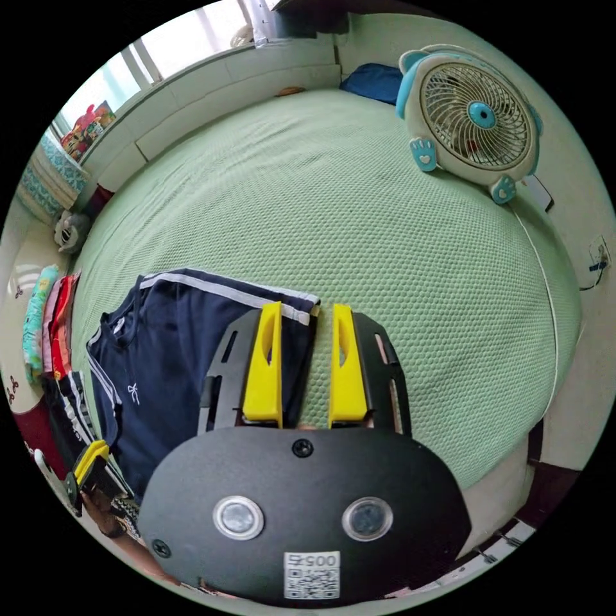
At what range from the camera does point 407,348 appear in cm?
18.5
